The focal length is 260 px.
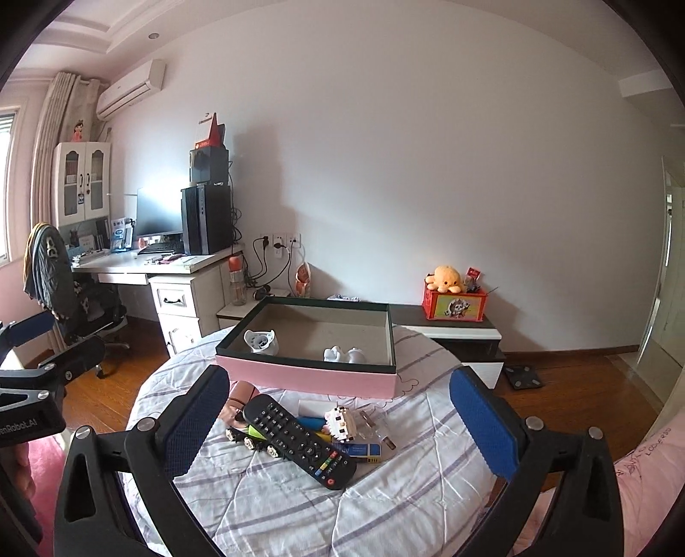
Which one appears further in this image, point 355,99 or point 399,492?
point 355,99

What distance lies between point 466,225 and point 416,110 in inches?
28.10

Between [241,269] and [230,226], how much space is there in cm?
30.7

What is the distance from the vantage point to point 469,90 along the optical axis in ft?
3.480

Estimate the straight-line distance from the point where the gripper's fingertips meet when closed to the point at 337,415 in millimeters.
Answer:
181

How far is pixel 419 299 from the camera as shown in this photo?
1498 millimetres

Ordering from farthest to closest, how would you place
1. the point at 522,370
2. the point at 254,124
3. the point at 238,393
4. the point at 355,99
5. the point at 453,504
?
the point at 522,370 > the point at 254,124 > the point at 355,99 > the point at 238,393 > the point at 453,504

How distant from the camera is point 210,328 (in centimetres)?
122.3

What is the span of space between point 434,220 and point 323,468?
137.5 cm

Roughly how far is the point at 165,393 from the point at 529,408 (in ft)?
5.376

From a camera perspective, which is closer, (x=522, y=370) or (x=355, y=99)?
(x=355, y=99)

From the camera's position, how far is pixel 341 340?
51.7 centimetres

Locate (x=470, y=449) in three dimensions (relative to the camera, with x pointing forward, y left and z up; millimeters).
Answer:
(252, -163, -190)

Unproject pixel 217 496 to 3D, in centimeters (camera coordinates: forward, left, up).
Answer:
(19.0, 12.3, -20.9)

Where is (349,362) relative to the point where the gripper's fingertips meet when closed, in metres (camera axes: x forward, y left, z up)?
(0.253, -0.017, -0.065)

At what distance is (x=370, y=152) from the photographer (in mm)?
1279

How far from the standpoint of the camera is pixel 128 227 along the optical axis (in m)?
1.576

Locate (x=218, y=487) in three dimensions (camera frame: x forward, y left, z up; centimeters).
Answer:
(20.2, 12.6, -20.5)

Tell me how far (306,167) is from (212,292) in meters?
0.839

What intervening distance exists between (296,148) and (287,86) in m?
0.435

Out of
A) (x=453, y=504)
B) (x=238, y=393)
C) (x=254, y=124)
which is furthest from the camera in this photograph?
(x=254, y=124)

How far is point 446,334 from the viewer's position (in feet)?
3.829

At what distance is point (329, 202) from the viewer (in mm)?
1393

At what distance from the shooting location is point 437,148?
3.999 ft

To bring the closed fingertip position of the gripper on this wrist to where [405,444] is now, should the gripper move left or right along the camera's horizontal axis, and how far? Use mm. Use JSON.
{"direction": "right", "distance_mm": 81}

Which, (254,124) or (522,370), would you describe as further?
(522,370)

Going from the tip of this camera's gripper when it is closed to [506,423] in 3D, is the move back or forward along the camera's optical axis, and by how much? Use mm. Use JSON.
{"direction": "back", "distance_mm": 66}
